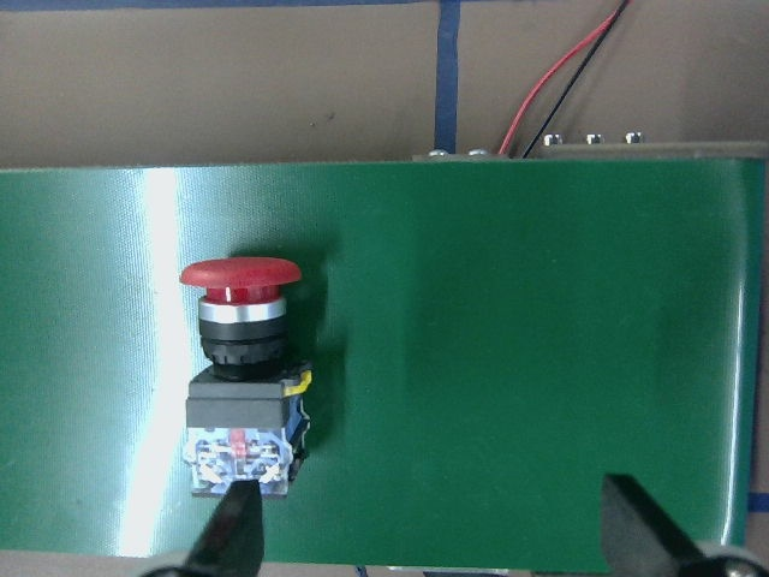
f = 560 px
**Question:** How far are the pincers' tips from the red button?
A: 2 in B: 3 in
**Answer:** B: 3 in

